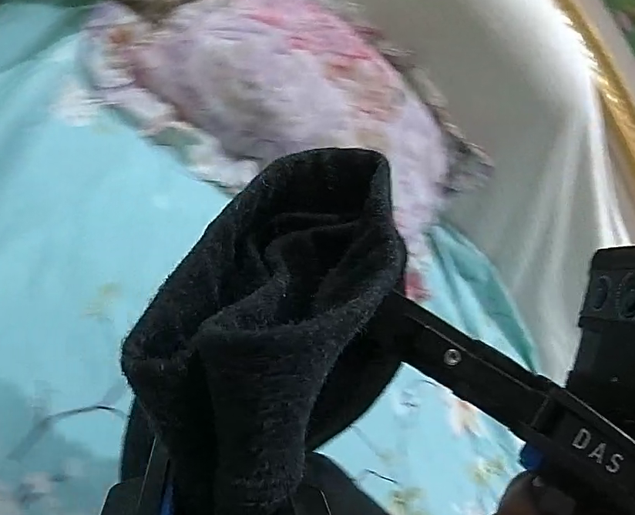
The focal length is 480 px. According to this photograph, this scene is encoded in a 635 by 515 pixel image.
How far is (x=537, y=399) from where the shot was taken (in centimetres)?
13.7

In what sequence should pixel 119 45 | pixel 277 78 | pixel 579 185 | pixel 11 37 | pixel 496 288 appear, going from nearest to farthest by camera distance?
1. pixel 11 37
2. pixel 119 45
3. pixel 277 78
4. pixel 579 185
5. pixel 496 288

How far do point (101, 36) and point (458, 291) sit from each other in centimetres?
53.5

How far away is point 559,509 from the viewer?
0.158 m

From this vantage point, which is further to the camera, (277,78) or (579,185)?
(579,185)

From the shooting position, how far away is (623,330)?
7.06 inches

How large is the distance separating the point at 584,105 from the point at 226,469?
0.681 meters

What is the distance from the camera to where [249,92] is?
411mm

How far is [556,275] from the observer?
2.343ft

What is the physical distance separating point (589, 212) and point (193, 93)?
597 mm

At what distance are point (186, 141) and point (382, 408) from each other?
29.5cm

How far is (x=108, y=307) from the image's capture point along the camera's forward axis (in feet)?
0.817

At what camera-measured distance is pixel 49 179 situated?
25.7 centimetres

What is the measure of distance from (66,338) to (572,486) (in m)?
0.246

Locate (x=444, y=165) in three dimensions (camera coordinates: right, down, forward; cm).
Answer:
(16.2, -11.7, 57.9)

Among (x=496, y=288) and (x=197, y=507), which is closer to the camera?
(x=197, y=507)

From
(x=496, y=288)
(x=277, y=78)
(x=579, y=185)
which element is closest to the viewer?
(x=277, y=78)

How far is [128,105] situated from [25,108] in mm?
111

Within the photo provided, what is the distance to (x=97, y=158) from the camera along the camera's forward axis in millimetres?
301

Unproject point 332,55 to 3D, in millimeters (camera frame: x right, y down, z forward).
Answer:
(24, -212, 471)

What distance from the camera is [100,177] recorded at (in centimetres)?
29.5

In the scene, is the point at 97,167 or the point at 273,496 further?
the point at 97,167

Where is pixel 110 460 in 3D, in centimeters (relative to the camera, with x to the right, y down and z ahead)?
(-9.8, 9.8, 20.0)
